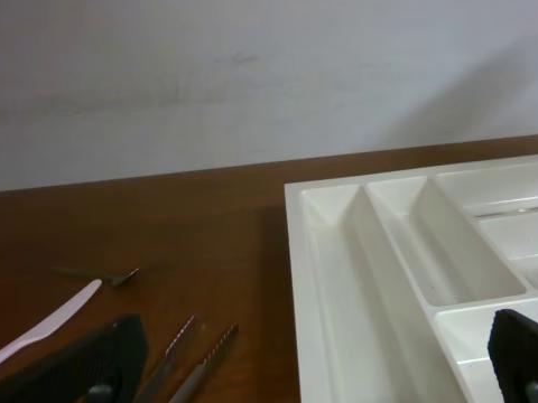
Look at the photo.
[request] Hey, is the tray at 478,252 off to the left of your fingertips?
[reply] Nope
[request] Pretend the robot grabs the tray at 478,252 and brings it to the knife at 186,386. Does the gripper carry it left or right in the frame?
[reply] left
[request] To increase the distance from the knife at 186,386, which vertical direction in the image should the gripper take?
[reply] up
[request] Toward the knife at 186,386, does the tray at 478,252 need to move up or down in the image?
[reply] down
